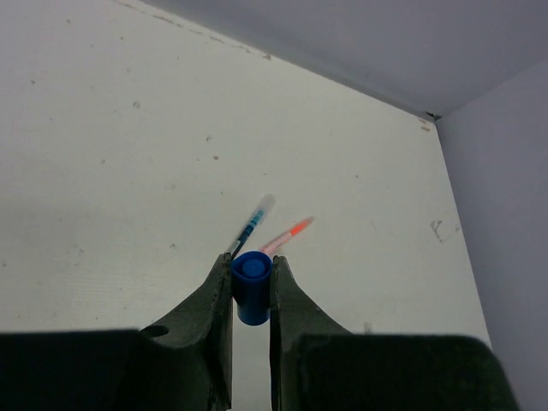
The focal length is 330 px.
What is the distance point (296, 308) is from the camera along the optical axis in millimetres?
88

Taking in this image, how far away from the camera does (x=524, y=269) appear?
0.617m

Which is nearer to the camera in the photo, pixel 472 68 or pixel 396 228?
pixel 396 228

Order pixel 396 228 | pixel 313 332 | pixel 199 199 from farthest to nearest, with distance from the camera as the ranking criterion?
pixel 396 228 > pixel 199 199 > pixel 313 332

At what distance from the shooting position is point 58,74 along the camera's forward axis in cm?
34.6

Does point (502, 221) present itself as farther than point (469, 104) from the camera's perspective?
No

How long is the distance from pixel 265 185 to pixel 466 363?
1.365 feet

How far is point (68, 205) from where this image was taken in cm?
31.2

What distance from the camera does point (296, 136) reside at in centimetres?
50.4

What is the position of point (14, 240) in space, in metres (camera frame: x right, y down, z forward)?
(-0.227, 0.027, 0.282)

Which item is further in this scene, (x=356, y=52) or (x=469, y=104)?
(x=469, y=104)

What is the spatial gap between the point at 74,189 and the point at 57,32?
0.601 ft

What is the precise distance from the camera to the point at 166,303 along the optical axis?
33.2 centimetres

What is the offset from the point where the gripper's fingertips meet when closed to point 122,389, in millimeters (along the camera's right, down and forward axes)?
(-9, -4, -111)

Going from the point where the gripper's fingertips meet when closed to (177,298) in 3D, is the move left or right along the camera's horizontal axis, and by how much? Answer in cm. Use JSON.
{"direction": "left", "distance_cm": 9.5}

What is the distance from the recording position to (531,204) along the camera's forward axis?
622 mm

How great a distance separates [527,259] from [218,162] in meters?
0.593

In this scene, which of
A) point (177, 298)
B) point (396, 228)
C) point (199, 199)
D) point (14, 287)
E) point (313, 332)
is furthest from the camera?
point (396, 228)

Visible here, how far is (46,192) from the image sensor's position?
0.306 metres

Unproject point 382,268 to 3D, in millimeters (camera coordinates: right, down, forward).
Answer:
(159, 93, 515)

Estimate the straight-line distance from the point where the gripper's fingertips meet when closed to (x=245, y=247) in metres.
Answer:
0.253

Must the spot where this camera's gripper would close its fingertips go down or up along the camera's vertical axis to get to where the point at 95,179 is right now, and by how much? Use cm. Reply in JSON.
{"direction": "up", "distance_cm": 5.3}

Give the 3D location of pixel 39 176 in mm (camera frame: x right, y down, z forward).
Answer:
(-223, -29, 308)

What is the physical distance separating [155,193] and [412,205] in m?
0.454

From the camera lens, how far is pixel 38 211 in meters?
0.299

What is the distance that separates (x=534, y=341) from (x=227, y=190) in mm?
609

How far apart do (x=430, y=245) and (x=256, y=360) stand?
0.394 metres
